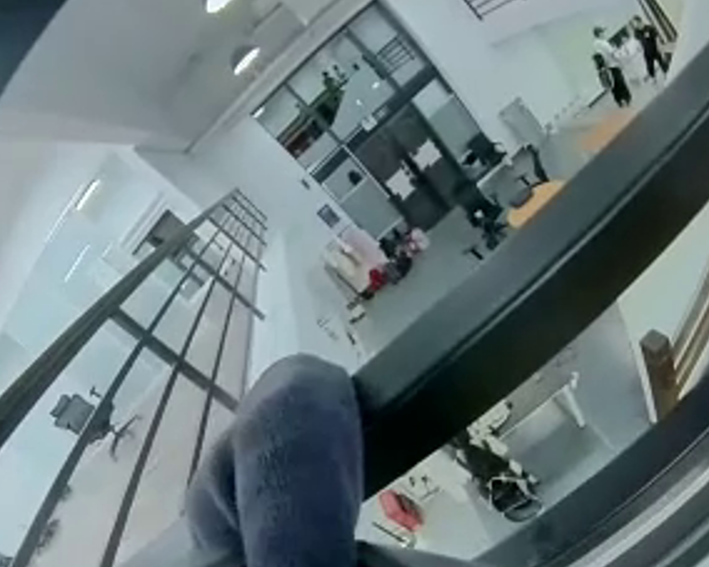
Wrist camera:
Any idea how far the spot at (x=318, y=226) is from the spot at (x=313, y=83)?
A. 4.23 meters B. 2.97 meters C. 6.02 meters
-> B. 2.97 meters
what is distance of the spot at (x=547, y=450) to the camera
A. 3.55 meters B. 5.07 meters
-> A. 3.55 meters
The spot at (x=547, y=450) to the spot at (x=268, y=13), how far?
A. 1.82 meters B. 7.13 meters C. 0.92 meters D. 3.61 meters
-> B. 7.13 meters
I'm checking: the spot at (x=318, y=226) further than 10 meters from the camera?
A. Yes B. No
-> B. No
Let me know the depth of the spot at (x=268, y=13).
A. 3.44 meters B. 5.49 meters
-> B. 5.49 meters
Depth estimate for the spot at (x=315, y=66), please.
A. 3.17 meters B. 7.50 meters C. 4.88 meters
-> B. 7.50 meters
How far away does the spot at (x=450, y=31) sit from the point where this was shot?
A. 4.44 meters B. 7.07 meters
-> B. 7.07 meters
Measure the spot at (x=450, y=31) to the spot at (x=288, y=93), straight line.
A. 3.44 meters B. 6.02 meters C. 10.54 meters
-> A. 3.44 meters
